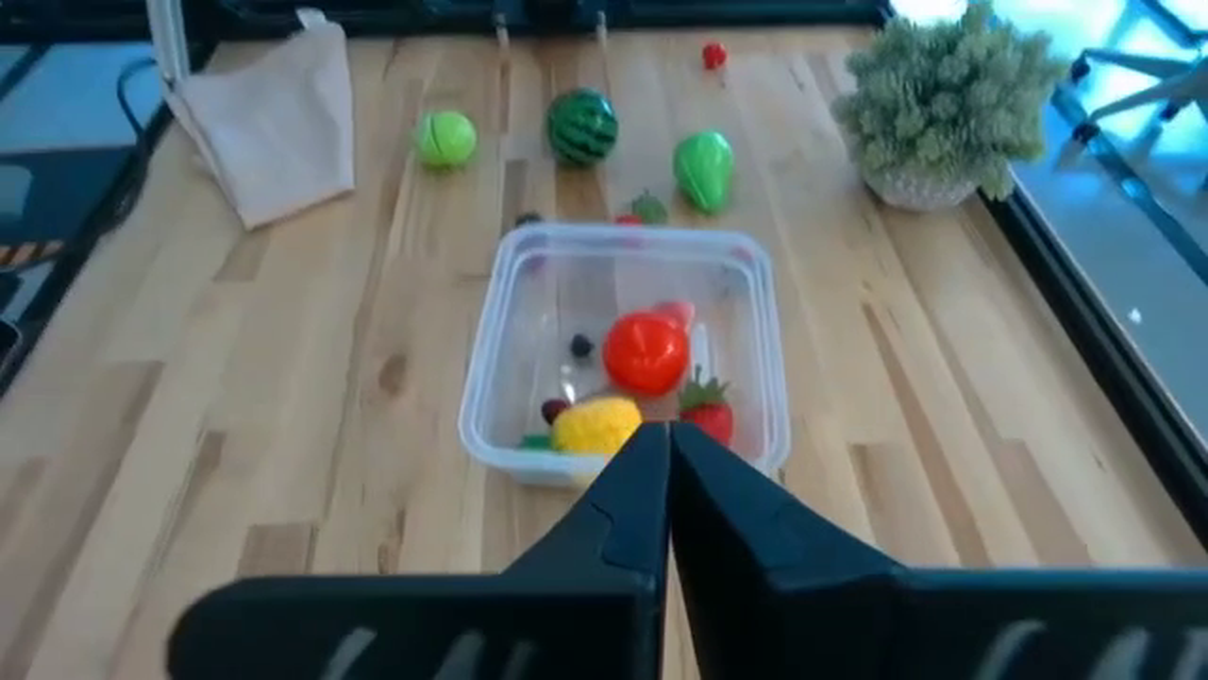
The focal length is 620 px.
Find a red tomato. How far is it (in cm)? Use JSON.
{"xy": [644, 356], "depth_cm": 37.3}
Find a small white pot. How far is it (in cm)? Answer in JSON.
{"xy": [912, 191], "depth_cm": 47.7}
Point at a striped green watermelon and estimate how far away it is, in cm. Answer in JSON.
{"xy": [580, 119], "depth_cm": 49.9}
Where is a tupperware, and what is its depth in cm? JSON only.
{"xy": [580, 272], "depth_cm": 42.2}
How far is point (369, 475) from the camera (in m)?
0.36
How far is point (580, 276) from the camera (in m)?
0.42
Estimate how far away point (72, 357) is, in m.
0.41
